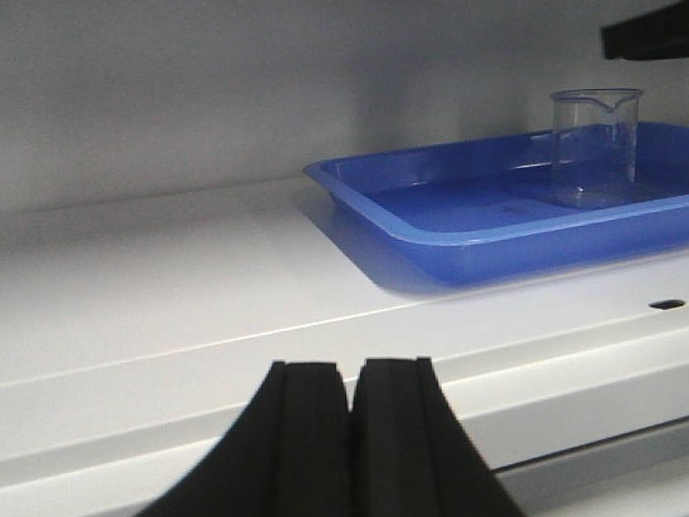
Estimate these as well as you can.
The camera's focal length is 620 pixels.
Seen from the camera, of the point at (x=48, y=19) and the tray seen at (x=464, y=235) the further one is the point at (x=48, y=19).
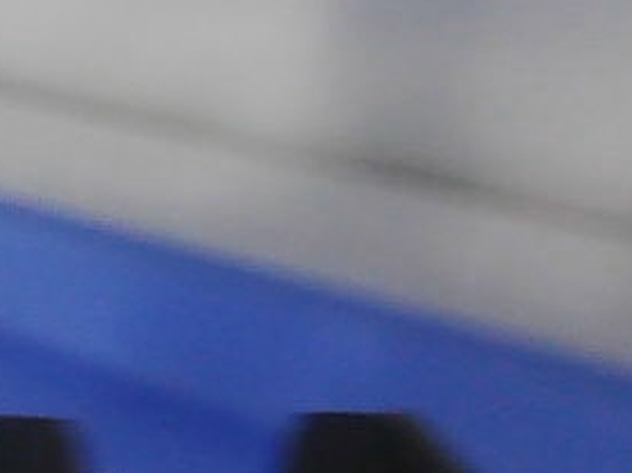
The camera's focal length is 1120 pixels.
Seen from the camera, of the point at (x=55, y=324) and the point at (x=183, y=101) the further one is the point at (x=183, y=101).
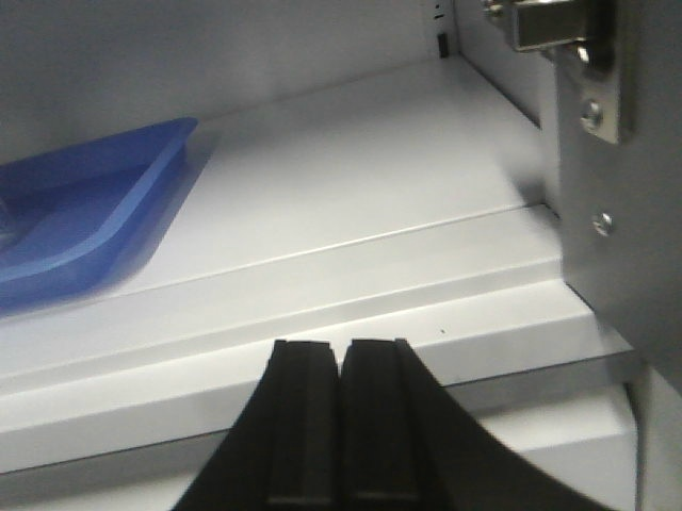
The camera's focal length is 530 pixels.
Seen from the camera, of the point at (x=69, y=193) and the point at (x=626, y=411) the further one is the point at (x=69, y=193).
